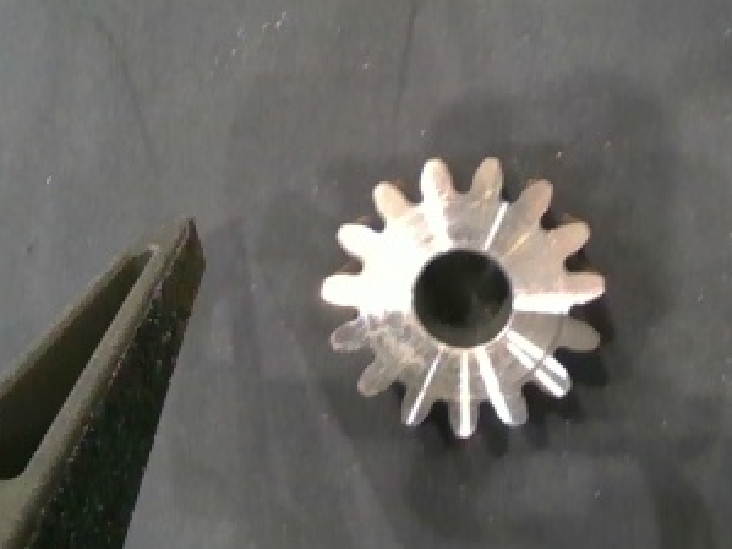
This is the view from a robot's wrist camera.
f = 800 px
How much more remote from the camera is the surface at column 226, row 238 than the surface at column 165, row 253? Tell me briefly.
3.2 cm, approximately.
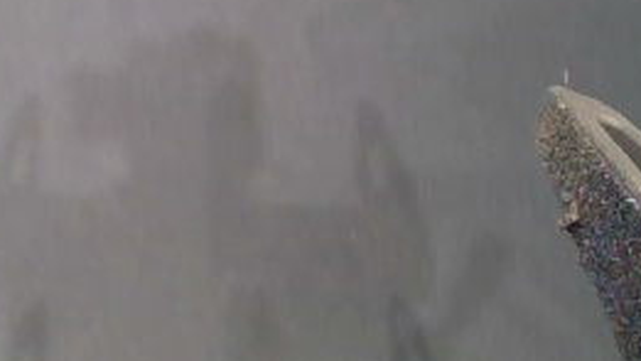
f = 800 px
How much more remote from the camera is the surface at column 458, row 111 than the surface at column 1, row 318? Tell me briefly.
3.8 cm, approximately.
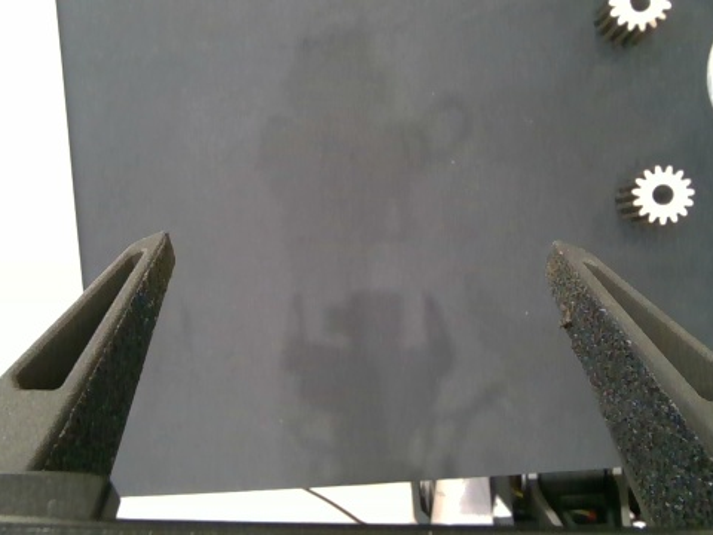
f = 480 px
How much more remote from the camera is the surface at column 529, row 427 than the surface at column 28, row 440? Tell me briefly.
32.5 cm, approximately.
